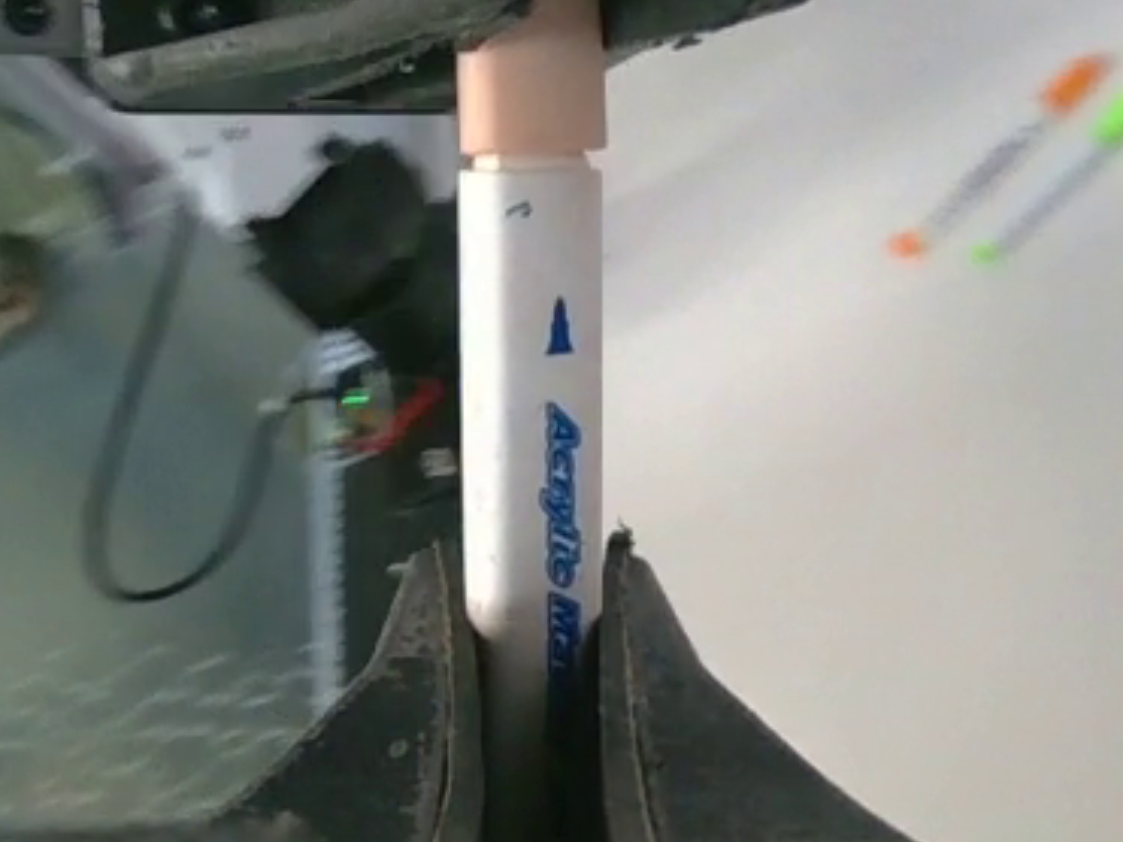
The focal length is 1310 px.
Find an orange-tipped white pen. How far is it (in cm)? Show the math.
Location: (1067, 92)
Edge pixels: (897, 256), (1103, 55)
Apparent size = sqrt((1103 - 897)**2 + (256 - 55)**2) = 288 px
True size ~ 13.0 cm
Distance = focal length * true size / apparent size = 1310 * 13.0 / 288 = 59.1 cm
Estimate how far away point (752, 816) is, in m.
0.078
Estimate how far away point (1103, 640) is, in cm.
45.6
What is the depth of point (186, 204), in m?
0.918
